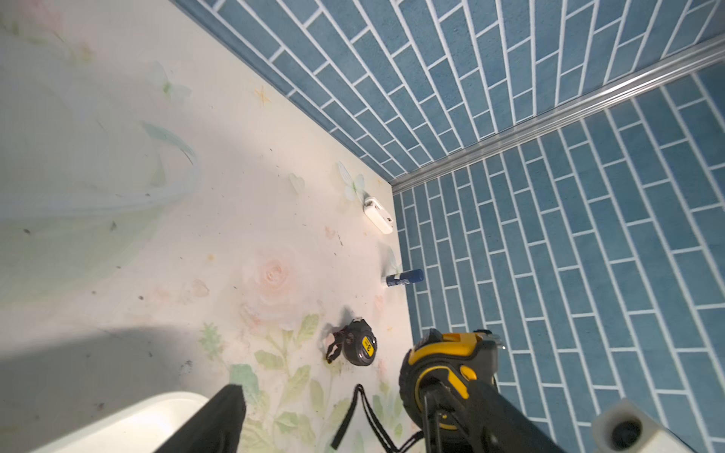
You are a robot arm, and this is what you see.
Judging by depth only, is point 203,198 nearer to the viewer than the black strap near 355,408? yes
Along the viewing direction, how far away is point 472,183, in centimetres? roughly 67.3 cm
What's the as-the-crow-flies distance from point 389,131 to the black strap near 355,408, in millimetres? roughly 559 mm
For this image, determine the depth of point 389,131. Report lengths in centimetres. roughly 62.3 cm
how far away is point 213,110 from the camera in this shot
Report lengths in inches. roughly 12.7 in
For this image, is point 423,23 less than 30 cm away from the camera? no
